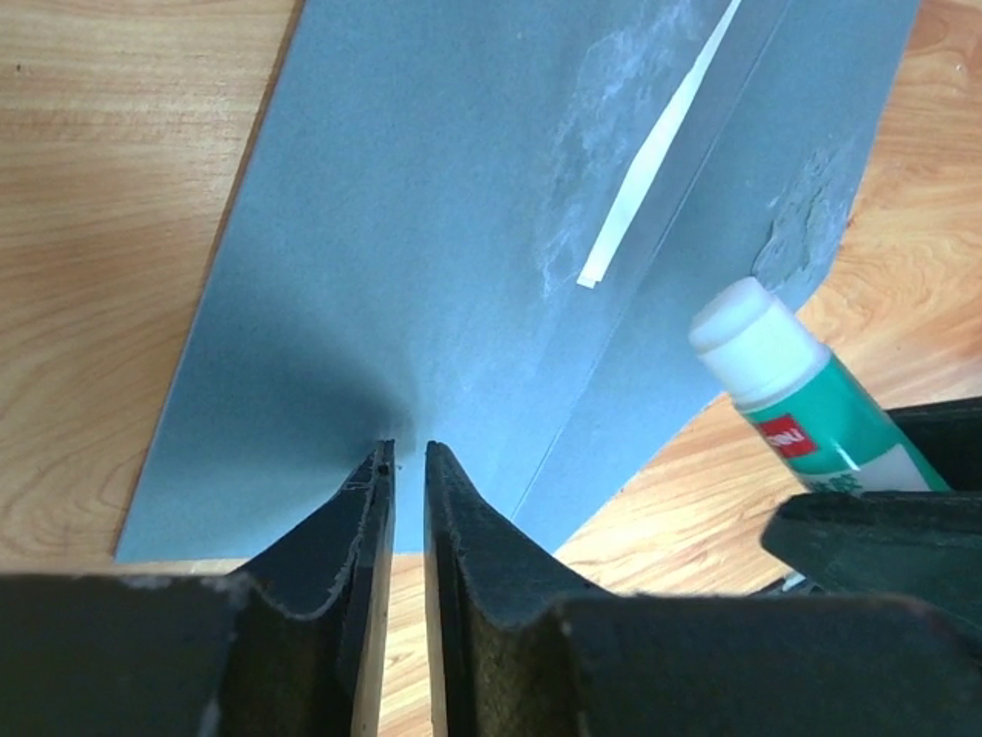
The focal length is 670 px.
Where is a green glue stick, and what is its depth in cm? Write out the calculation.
Pixel: (800, 398)
Edges: (714, 301), (882, 490)
Size in the image = √((882 − 714)² + (490 − 301)²) = 253 px
Actual size ≈ 4.4 cm
Distance from the camera = focal length × actual size / size in the image = 670 × 4.4 / 253 = 11.7 cm
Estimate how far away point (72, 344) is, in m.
0.104
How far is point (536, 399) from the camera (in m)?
0.171
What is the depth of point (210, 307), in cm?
11.3
